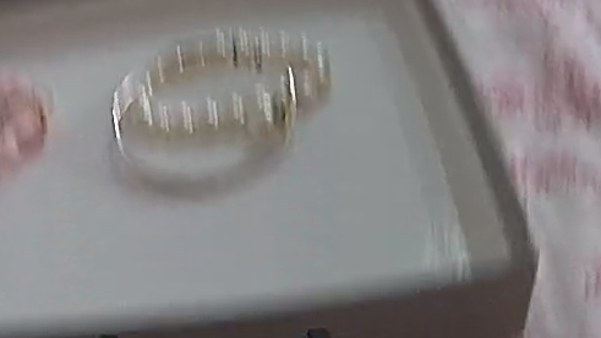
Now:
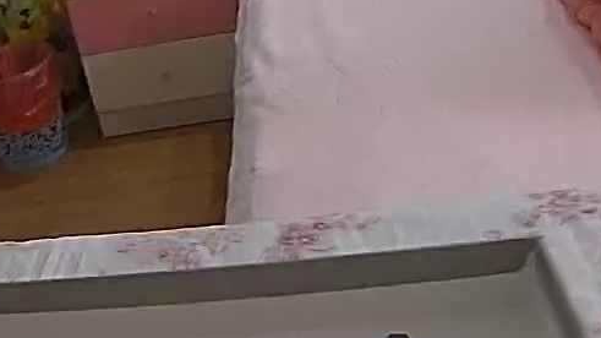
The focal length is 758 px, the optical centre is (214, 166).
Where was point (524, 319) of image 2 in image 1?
out of view
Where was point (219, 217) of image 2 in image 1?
hidden
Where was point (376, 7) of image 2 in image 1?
out of view
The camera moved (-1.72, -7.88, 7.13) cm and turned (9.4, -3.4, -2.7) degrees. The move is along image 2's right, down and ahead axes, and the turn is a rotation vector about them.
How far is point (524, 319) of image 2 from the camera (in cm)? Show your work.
Match in image 1: out of view, so can't triangulate
Depth by eye ≈ 25.8 cm
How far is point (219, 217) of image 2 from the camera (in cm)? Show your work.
Match in image 1: hidden, so can't triangulate
Depth by eye ≈ 167.0 cm
